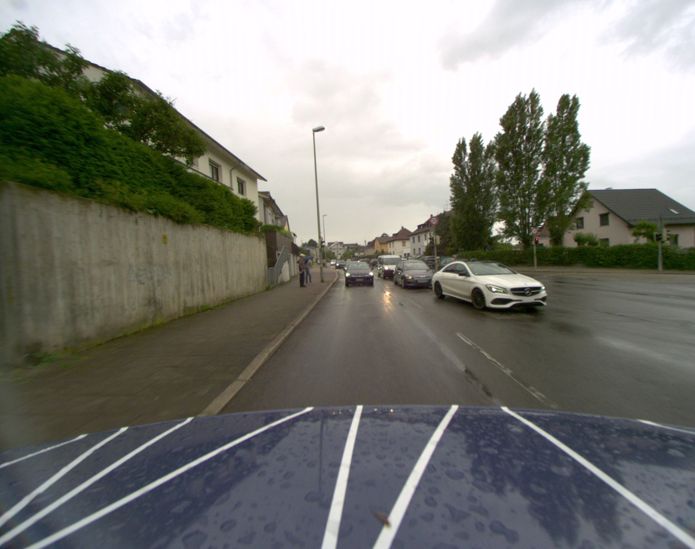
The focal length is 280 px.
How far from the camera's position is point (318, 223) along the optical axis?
729 inches

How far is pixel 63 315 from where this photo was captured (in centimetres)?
485

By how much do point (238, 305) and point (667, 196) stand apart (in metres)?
47.5

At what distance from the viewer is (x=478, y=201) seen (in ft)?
107

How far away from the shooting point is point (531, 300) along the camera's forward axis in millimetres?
7059

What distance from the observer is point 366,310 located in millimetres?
9206

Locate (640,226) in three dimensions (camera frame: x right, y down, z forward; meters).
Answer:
(26.21, -4.33, 23.79)

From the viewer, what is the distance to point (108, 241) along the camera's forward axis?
572 cm

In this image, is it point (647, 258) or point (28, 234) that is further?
point (647, 258)

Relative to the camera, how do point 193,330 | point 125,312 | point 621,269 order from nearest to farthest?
point 125,312 → point 193,330 → point 621,269

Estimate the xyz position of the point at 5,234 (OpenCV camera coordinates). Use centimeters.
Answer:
(-475, -56, 414)

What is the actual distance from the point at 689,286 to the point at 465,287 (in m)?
11.4

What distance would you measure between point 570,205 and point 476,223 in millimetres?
9804

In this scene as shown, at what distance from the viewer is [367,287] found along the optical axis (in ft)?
54.5

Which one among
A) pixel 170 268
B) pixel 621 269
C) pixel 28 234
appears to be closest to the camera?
pixel 28 234

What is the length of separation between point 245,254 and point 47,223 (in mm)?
7693

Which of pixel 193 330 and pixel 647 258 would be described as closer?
pixel 193 330

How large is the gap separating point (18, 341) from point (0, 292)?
2.40 feet

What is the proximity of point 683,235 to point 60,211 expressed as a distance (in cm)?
4750

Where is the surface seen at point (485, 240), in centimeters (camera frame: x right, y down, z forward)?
(1647, -397, 3251)

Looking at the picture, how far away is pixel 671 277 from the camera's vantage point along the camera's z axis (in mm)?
15227

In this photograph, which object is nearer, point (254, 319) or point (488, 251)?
point (254, 319)

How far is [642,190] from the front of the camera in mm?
31978
